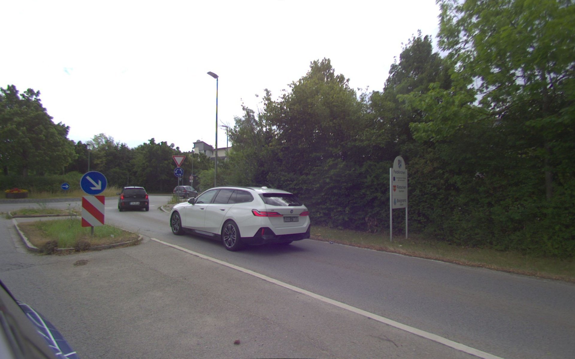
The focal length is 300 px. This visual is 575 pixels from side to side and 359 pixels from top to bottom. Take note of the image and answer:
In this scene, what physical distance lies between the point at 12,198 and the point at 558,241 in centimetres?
3149

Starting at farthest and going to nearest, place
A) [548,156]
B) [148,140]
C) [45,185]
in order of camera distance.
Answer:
[148,140] > [45,185] > [548,156]

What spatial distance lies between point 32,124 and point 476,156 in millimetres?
33168

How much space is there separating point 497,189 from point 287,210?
20.9 feet

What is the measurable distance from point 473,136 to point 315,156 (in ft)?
18.3

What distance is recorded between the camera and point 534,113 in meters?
7.91

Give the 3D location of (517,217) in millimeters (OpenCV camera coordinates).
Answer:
(6002, 964, 7663)

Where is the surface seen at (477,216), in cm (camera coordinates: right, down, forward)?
(555, 107, 854)

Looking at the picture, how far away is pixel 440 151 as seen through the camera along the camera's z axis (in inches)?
399

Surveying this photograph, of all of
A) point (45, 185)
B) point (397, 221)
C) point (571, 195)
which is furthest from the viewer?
point (45, 185)

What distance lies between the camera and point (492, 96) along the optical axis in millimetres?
8012

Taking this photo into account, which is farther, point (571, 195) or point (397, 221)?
point (397, 221)

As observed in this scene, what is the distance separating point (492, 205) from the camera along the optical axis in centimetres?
815

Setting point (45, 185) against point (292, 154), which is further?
point (45, 185)

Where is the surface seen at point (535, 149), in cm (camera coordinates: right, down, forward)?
(757, -85, 896)

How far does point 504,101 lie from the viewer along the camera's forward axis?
26.8ft

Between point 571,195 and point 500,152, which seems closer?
point 571,195

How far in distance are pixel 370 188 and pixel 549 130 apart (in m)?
5.00

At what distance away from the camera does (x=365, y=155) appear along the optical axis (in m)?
12.3

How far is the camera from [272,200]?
20.7 ft

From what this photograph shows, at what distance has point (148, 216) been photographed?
44.2 feet

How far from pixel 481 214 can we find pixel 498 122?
2.49 meters

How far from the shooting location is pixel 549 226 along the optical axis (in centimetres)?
722
